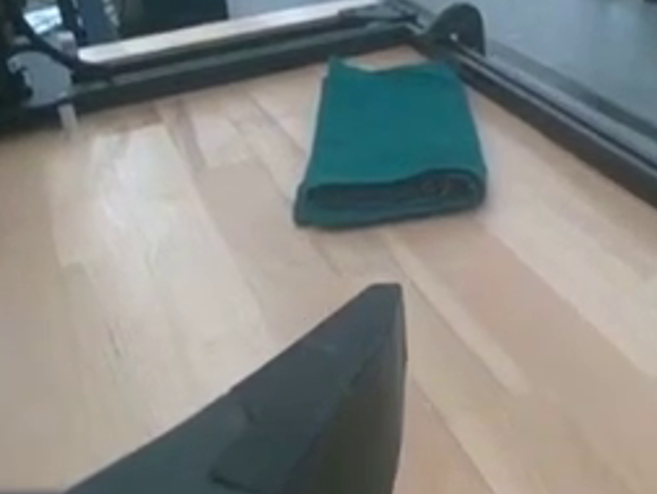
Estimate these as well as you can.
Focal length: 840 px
Q: Say whether point (271, 159) sits closer to the lens than point (647, 157) does. (Y/N)
A: N
Q: From the camera, how far is point (505, 32)? Use inches. Leave out the unit.
A: 126.5
Q: Distance of point (71, 154) relative to point (499, 120)? Use inches. Leave out the unit.
A: 13.0
Q: How far does point (551, 45) lie from the point of view of this shot? Use inches. Leave out the unit.
A: 119.8
Q: How far into the scene is point (71, 154), counting from the camera? Use inches. Leave out the unit.
A: 26.8
Q: Could you estimate how far point (473, 71) is from the camera? Use inches. Leave out the unit.
A: 27.6
Q: Checking: how far is point (271, 159) from point (505, 32)? Use inches. Leave out the unit.
A: 110.1
Q: the depth at point (499, 120)? Use inches. Leave out the unit.
A: 25.2
